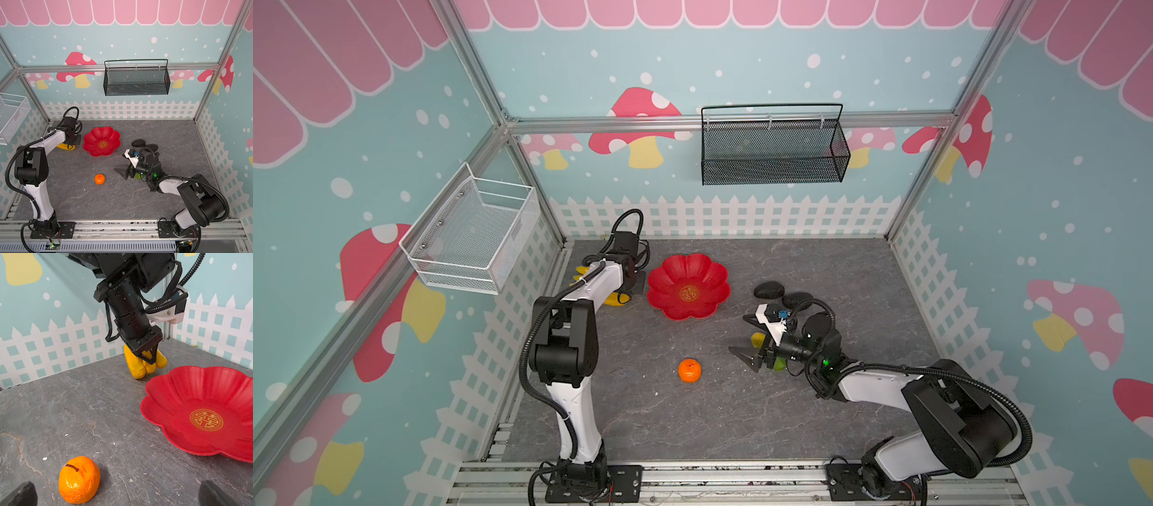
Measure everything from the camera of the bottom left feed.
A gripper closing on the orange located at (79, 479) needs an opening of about 57 mm.
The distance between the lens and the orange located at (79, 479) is 237 mm.
